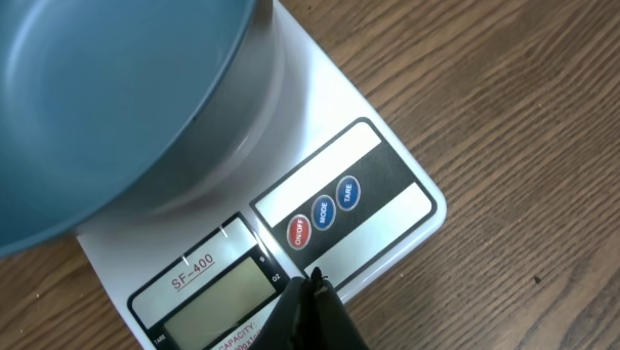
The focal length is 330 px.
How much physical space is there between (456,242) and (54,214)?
0.173 meters

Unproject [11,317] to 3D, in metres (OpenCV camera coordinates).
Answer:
(-0.162, 0.077, 0.181)

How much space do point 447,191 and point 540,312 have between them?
0.223 feet

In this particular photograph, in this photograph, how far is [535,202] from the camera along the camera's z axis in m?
0.158

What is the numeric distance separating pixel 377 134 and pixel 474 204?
60 millimetres

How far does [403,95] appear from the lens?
176mm

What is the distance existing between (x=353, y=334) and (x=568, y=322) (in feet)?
0.465

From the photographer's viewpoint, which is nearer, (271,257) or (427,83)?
(271,257)

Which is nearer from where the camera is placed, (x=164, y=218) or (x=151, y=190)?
(x=151, y=190)

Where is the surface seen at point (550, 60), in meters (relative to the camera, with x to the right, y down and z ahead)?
(0.125, -0.059, 0.169)

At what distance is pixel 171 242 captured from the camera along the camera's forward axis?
155 millimetres

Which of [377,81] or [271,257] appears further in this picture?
[377,81]

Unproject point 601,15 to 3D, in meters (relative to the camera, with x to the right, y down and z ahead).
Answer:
(0.151, -0.083, 0.170)

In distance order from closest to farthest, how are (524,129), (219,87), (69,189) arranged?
(219,87) < (69,189) < (524,129)

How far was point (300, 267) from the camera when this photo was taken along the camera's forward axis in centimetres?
15.0

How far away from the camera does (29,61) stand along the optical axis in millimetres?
159

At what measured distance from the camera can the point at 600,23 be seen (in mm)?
169

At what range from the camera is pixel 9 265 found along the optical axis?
7.38 inches

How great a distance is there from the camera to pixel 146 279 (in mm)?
154

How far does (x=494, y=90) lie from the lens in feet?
0.558

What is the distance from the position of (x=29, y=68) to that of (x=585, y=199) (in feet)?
0.891

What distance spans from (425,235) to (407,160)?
3.5 cm

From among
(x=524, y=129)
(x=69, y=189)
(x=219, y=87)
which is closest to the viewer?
(x=219, y=87)
